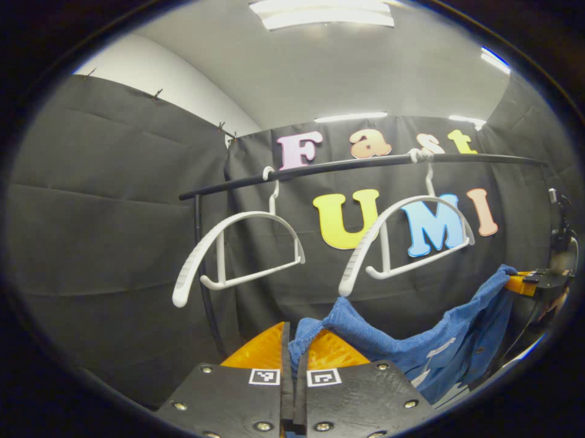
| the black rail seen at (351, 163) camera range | 31 cm |
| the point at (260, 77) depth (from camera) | 185 cm |
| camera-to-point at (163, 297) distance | 60 cm |
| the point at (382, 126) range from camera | 111 cm |
